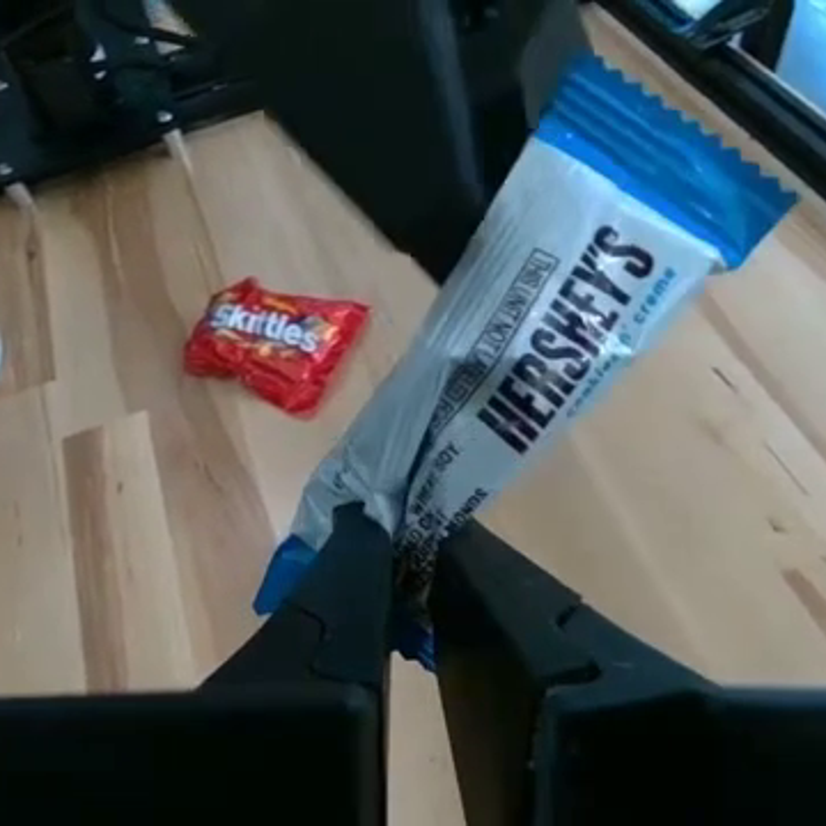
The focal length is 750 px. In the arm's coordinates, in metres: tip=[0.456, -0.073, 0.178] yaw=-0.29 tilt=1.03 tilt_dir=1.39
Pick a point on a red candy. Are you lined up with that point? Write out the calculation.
Red candy: at (274, 340)
Going straight down, the gripper lands at: (423, 540)
Offset right in the picture ≈ -0.077 m
Offset up in the picture ≈ 0.199 m
Picture right, in the arm's axes = (cos(yaw), sin(yaw)) = (cos(-0.29), sin(-0.29)) = (0.958, -0.286)
Picture up, in the arm's axes = (-sin(yaw), cos(yaw)) = (0.286, 0.958)
Move = offset right * picture right + offset up * picture up = -0.077 * (0.958, -0.286) + 0.199 * (0.286, 0.958) = (-0.017, 0.213) m
New position = tip + move = (0.456, -0.073) + (-0.017, 0.213) = (0.439, 0.140) m
Distance to move = sqrt((-0.017)^2 + 0.213^2) = 0.214 m
Lined up (within 0.02 m)? 0.214 >= 0.02, so no
